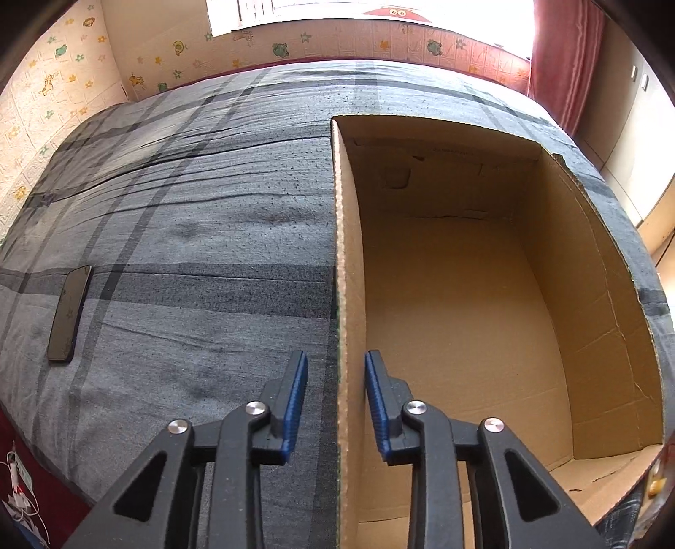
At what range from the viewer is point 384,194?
240 millimetres

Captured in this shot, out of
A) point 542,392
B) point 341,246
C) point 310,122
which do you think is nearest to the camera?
point 341,246

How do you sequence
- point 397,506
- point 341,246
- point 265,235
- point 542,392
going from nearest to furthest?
point 341,246, point 397,506, point 542,392, point 265,235

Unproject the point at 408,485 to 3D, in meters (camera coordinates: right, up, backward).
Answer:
(0.053, -0.137, -0.142)

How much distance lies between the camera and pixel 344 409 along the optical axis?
0.253 feet

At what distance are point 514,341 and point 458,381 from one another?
7.0 centimetres

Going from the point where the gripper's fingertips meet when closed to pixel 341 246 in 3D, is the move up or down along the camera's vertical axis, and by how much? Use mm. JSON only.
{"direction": "up", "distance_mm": 54}

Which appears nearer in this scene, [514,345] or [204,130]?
[514,345]

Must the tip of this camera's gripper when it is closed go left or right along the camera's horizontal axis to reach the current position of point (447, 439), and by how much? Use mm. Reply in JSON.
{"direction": "right", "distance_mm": 33}

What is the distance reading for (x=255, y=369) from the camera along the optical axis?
19.0 centimetres

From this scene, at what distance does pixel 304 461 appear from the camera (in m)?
0.154

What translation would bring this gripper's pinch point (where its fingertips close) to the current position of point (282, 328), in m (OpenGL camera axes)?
(-0.041, 0.005, -0.077)

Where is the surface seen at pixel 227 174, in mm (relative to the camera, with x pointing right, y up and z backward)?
(-153, 169, -324)

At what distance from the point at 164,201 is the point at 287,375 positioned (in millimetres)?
352

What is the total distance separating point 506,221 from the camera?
0.842ft

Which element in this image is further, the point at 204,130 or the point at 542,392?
the point at 204,130

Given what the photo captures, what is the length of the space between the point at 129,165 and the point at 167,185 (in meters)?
0.221

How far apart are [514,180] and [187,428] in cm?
32.3

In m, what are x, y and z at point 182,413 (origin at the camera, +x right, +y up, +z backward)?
(-0.122, -0.098, -0.168)

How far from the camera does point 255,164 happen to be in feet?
1.082

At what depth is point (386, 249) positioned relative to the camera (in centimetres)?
24.1

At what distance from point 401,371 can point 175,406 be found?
18.6 centimetres

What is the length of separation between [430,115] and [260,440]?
0.560m

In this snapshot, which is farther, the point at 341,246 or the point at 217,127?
the point at 217,127

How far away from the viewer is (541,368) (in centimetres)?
17.3

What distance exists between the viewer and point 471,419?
162 millimetres

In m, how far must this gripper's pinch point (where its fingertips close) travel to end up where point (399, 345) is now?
0.084
